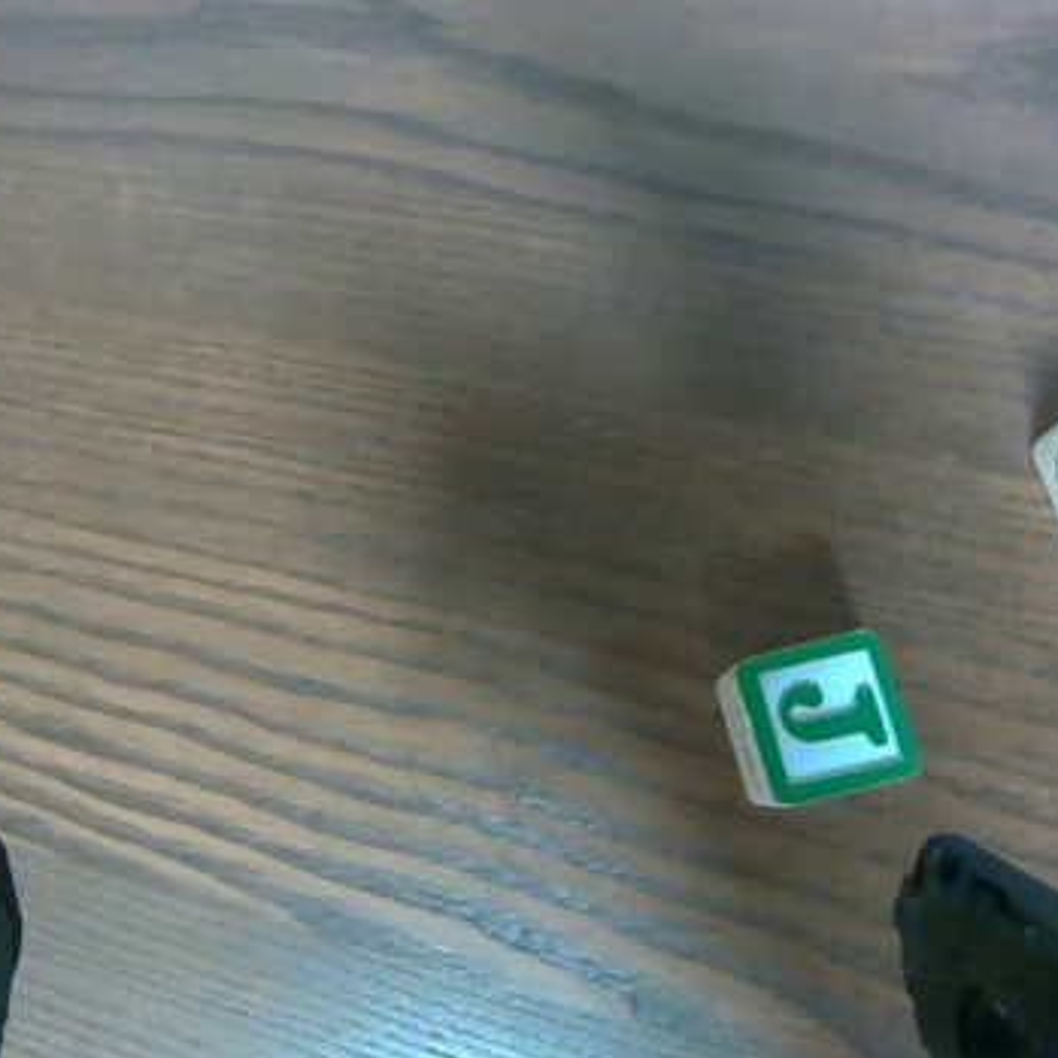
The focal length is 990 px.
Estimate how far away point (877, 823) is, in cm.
21.8
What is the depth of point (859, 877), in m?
0.216
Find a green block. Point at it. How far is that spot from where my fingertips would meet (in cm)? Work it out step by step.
Where the fingertips would meet: pixel (439, 895), depth ≈ 9.5 cm
Green block: pixel (810, 698), depth ≈ 19.7 cm
Forward = object depth - fingertip depth = 19.7 - 9.5 = 10.2 cm
Right of the fingertips ≈ 7.4 cm
Down from the fingertips ≈ -0.3 cm
Total distance = √(forward² + right² + down²) = √(10.2² + 7.4² + (-0.3)²) = 12.6 cm
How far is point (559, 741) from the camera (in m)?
0.231
